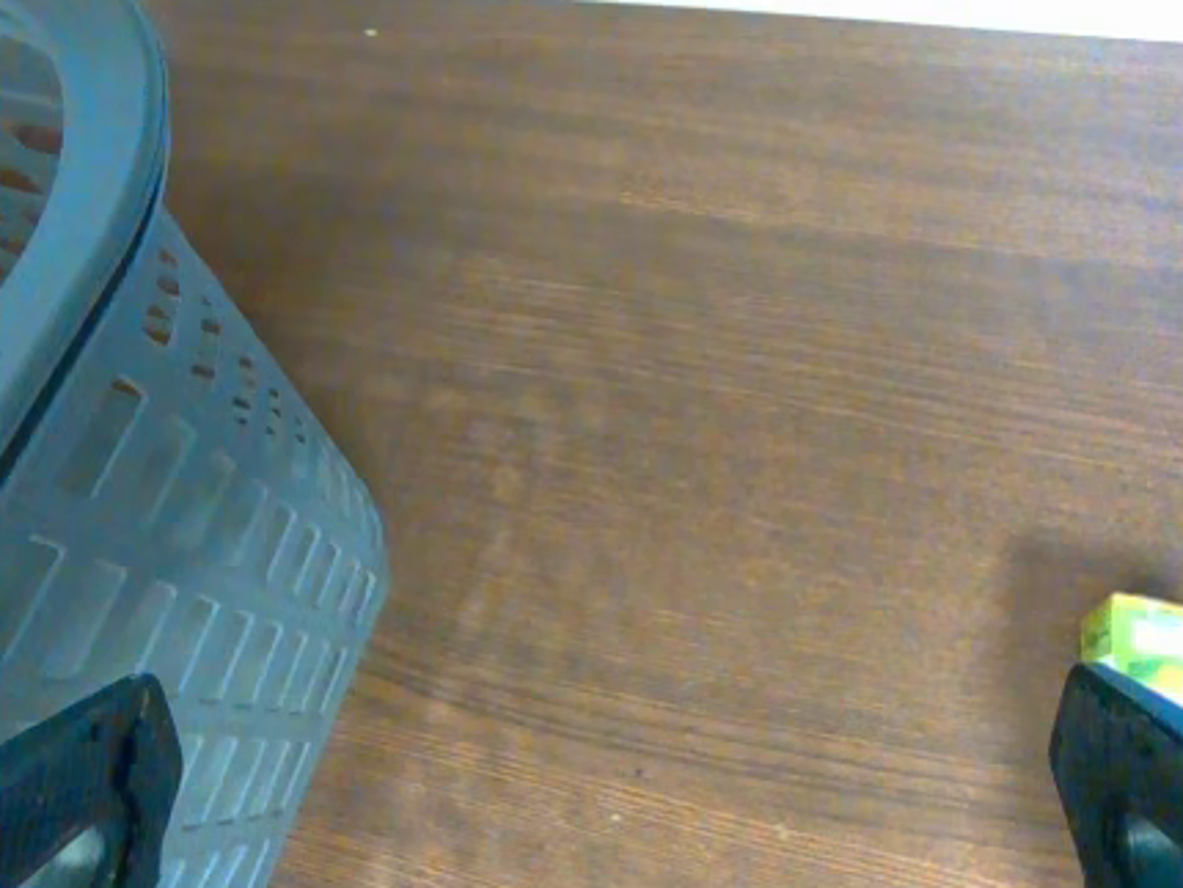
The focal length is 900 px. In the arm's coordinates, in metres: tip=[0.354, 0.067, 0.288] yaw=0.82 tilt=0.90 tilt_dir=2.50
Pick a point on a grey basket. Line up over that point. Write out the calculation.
Grey basket: at (163, 551)
Spot straight below the gripper: (714, 798)
Error right in the image ≈ -0.126 m
Error up in the image ≈ 0.050 m
Image right, in the arm's axes = (cos(yaw), sin(yaw)) = (cos(0.82), sin(0.82)) = (0.682, 0.731)
Image up, in the arm's axes = (-sin(yaw), cos(yaw)) = (-0.731, 0.682)
Move = error right × image right + error up × image up = -0.126 × (0.682, 0.731) + 0.050 × (-0.731, 0.682) = (-0.122, -0.058) m
New position = tip + move = (0.354, 0.067) + (-0.122, -0.058) = (0.232, 0.009) m
Distance to move = √((-0.122)² + (-0.058)²) = 0.135 m
Lined up before the move (within 0.02 m)? 0.135 ≥ 0.02, so no
